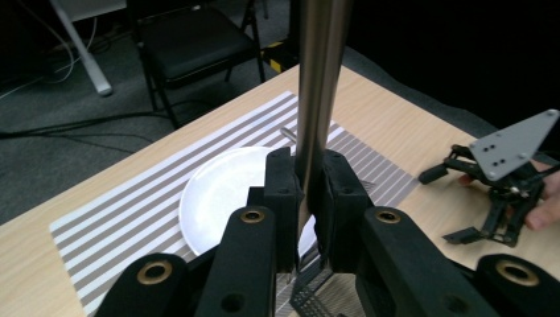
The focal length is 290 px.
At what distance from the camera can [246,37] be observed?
1120mm

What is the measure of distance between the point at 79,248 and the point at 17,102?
1.709 m

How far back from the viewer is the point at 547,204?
0.316 meters

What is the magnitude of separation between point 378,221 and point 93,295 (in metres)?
0.392

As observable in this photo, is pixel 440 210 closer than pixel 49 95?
Yes

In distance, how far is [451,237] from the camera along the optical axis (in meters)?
0.363

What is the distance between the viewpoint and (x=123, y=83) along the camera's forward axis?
165.2cm

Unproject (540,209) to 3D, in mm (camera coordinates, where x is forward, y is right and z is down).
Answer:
(318, 291, 57)

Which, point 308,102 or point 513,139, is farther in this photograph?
point 513,139

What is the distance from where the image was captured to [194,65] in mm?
1017

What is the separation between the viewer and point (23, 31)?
4.754 feet

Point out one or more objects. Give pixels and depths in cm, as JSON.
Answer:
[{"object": "knife", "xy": [317, 99], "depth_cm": 6.9}]

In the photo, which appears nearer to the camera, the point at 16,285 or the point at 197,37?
the point at 16,285

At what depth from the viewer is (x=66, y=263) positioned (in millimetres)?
361

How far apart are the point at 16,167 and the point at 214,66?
1035 mm

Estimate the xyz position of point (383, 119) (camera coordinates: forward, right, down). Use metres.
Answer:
(0.529, 0.191, -0.072)

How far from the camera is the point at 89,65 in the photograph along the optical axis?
65.77 inches

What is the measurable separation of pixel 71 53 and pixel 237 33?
1379mm
